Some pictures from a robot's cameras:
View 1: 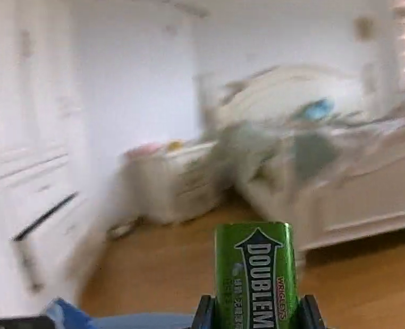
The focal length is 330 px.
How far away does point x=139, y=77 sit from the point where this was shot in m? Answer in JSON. {"estimate_m": 2.92}
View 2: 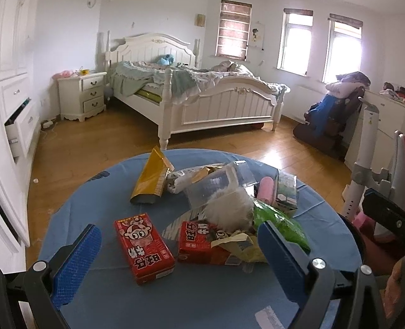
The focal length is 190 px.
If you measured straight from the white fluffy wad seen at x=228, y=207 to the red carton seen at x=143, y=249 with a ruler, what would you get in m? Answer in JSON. {"estimate_m": 0.11}
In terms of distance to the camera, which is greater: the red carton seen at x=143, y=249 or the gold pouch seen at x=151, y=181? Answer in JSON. {"estimate": "gold pouch"}
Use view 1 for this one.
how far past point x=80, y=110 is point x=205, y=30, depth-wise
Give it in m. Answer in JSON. {"estimate_m": 1.00}
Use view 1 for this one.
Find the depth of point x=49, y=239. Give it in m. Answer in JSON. {"estimate_m": 1.30}
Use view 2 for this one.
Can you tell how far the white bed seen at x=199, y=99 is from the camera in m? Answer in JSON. {"estimate_m": 1.67}
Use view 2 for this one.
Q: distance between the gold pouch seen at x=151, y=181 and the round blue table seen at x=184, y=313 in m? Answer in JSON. {"estimate_m": 0.20}
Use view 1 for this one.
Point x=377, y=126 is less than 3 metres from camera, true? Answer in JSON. {"estimate": true}
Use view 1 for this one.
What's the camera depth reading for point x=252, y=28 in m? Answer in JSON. {"estimate_m": 3.36}
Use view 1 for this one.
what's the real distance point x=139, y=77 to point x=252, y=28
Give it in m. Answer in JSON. {"estimate_m": 1.35}
